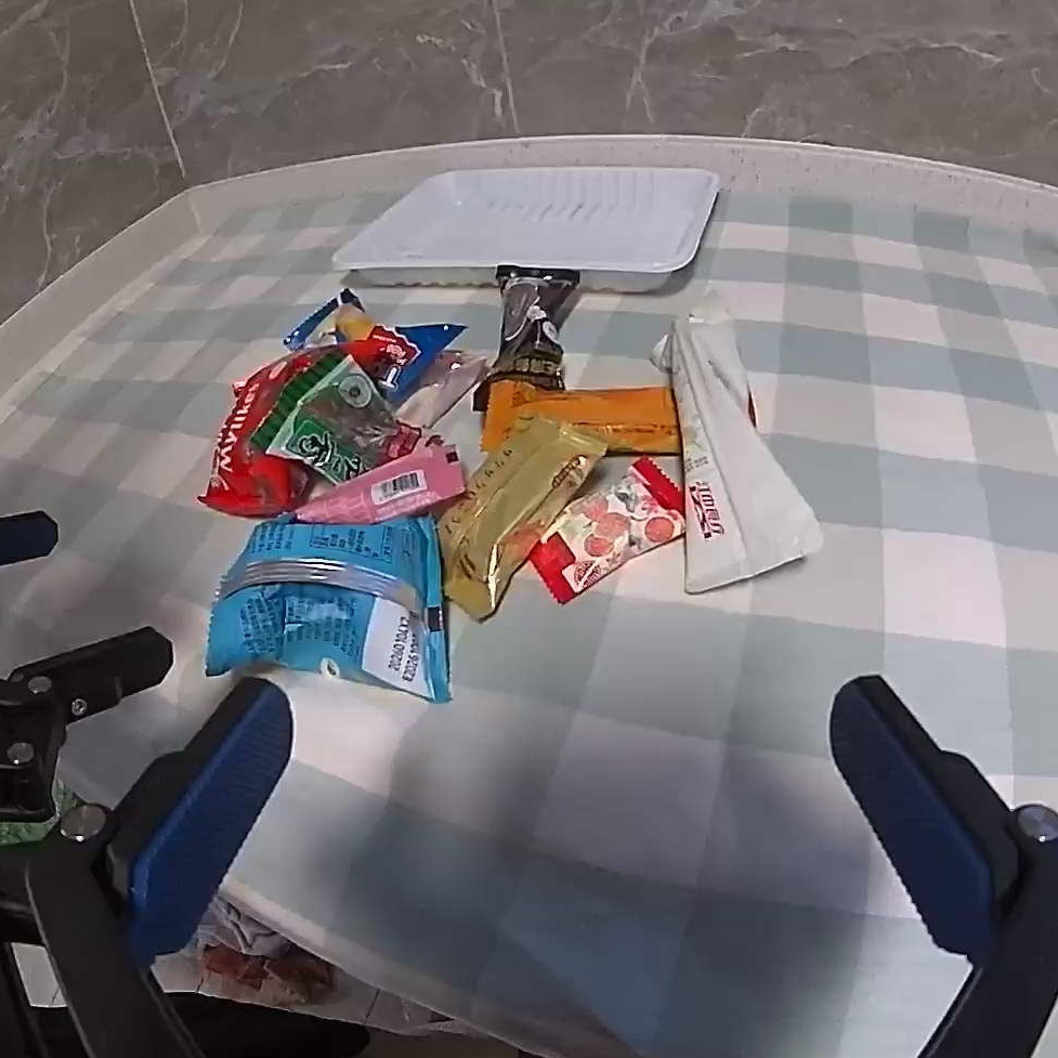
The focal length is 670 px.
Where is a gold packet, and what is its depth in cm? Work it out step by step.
Location: (514, 511)
Edges: (471, 480), (543, 531)
Span in the image = sqrt((543 - 471)^2 + (531 - 480)^2) = 88 px
Real span: about 3.7 cm
Depth = focal length * real span / span in the image = 670 * 3.7 / 88 = 28.2 cm
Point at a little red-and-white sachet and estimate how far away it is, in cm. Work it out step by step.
Location: (612, 538)
Edges: (540, 580), (678, 486)
Span in the image = sqrt((678 - 540)^2 + (580 - 486)^2) = 167 px
Real span: about 7.1 cm
Depth = focal length * real span / span in the image = 670 * 7.1 / 167 = 28.5 cm
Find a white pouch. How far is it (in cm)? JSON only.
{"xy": [726, 468], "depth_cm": 26.6}
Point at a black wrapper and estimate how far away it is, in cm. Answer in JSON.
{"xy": [531, 327], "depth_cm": 35.2}
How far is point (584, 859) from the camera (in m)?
0.182
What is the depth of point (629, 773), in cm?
20.2
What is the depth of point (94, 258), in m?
0.578
